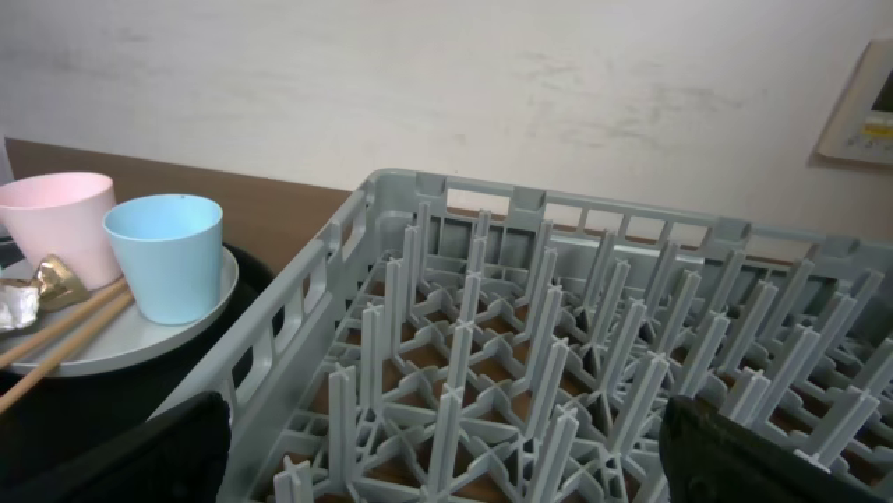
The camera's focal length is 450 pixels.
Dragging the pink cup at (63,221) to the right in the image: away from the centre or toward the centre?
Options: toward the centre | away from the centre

toward the centre

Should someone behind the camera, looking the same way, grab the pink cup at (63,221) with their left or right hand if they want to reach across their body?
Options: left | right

right

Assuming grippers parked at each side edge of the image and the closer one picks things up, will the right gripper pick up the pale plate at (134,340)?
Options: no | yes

no

